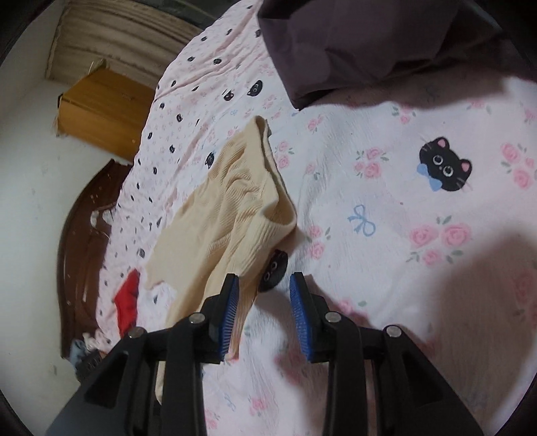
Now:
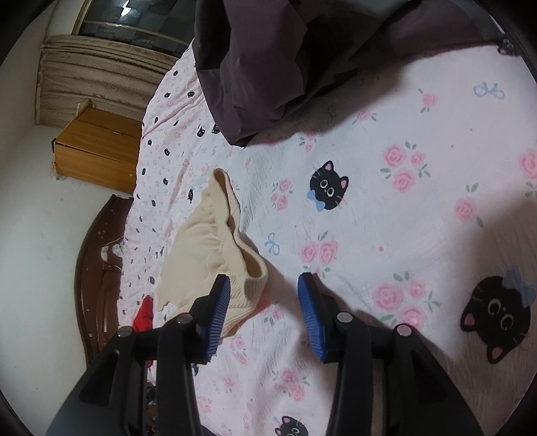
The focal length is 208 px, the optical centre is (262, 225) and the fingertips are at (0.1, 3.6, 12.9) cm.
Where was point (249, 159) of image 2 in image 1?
[318, 119]
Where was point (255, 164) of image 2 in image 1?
[331, 124]
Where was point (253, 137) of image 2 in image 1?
[327, 93]
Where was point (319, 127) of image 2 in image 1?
[416, 102]
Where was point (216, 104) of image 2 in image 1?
[283, 50]
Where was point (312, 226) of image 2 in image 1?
[426, 206]
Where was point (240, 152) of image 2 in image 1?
[297, 113]
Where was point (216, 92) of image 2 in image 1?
[283, 40]
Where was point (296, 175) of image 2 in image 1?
[392, 145]
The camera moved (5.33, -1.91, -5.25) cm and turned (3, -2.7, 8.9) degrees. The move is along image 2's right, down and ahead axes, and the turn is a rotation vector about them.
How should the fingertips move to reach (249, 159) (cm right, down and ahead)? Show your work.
Match in image 1: (318, 119)
Lens distortion: large, but it has little effect on this depth
With the camera's turn undone = (318, 119) rotated by (-3, 2.7, -8.9) degrees = (311, 123)
Disparity in x = 311 - 249 = 62 px
Pixels from centre = 311 - 262 = 49 px
Depth = (focal length * move right - pixels from centre * move ahead) / disparity = (208 * 5.33 - 49 * (-5.25)) / 62 = (1108.64 - (-257.25)) / 62 = 1365.89 / 62 = 22.0 cm
Right of the camera ≈ -1.5 cm
Down from the camera ≈ -7.3 cm
From the fingertips = (right, down, depth) - fingertips = (-1.5, -7.3, 22.0) - (0.1, 3.6, 12.9) = (-1.6, -10.9, 9.1) cm
Between the fingers? no
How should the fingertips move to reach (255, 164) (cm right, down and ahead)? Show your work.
Match in image 1: (331, 124)
Lens distortion: large, but it has little effect on this depth
With the camera's turn undone = (331, 124) rotated by (-3, 2.7, -8.9) degrees = (325, 126)
Disparity in x = 325 - 255 = 70 px
Pixels from centre = 325 - 262 = 63 px
Depth = (focal length * move right - pixels from centre * move ahead) / disparity = (208 * 5.33 - 63 * (-5.25)) / 70 = (1108.64 - (-330.75)) / 70 = 1439.39 / 70 = 20.6 cm
Right of the camera ≈ -0.7 cm
Down from the camera ≈ -6.3 cm
From the fingertips = (right, down, depth) - fingertips = (-0.7, -6.3, 20.6) - (0.1, 3.6, 12.9) = (-0.8, -9.9, 7.7) cm
Between the fingers? no
